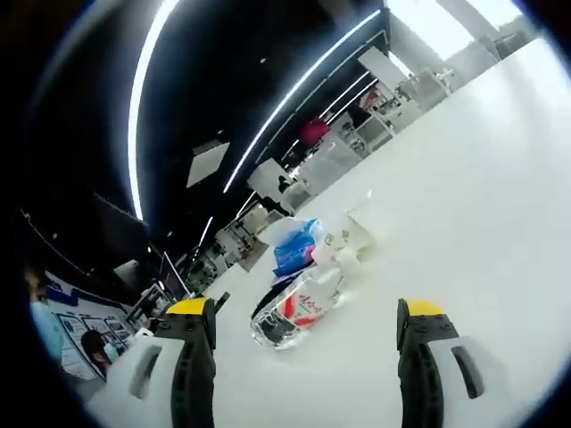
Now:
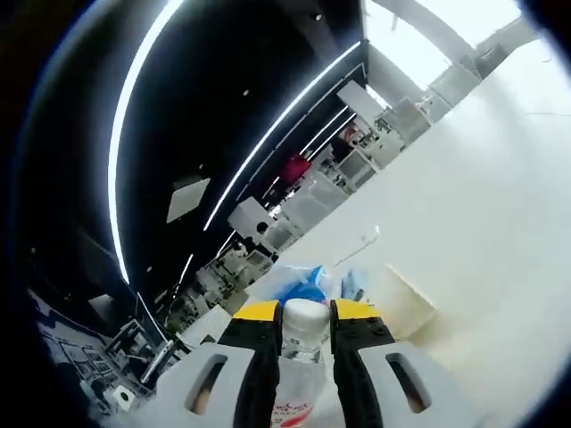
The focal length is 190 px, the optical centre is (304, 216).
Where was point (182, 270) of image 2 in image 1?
[202, 233]
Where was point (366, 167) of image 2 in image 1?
[384, 132]
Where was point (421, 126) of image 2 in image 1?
[439, 96]
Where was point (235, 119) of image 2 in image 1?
[253, 85]
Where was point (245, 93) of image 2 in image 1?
[262, 60]
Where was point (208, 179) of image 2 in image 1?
[227, 144]
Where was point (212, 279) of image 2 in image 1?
[232, 240]
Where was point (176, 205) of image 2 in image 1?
[196, 170]
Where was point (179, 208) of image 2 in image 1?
[199, 172]
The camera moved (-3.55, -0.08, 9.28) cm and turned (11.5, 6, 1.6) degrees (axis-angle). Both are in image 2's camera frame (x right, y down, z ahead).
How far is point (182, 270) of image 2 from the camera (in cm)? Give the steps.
Match in image 1: (202, 233)
Lens distortion: too large to triangulate
Depth ≈ 437.1 cm
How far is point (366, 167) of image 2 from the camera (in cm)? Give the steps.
Match in image 1: (384, 132)
Lens distortion: too large to triangulate
Depth ≈ 248.9 cm
